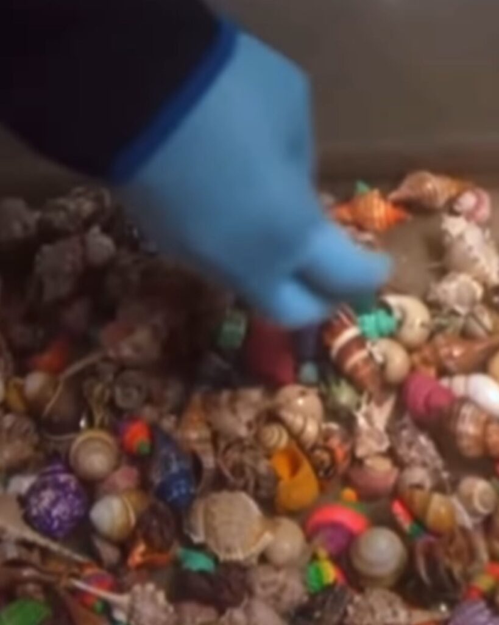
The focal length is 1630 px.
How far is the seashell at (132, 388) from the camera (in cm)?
94.4
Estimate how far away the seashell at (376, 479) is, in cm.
92.3
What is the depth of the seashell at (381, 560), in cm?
88.0
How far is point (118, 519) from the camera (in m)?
0.897
